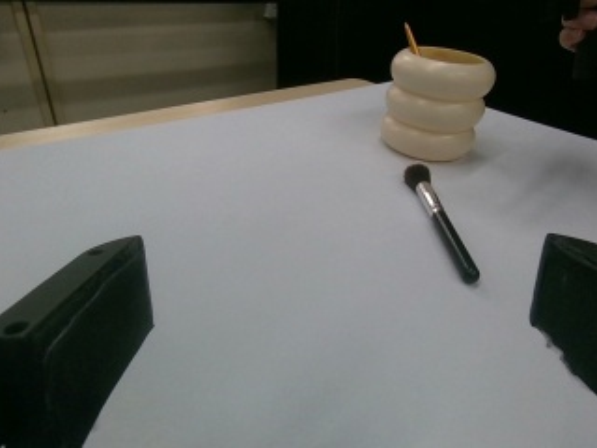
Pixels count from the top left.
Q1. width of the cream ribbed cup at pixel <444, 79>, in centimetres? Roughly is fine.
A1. 10 centimetres

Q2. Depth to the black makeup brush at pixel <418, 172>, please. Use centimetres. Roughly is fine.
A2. 37 centimetres

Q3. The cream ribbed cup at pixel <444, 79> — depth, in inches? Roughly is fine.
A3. 15 inches

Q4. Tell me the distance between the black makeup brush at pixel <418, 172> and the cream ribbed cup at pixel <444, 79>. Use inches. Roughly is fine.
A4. 4 inches

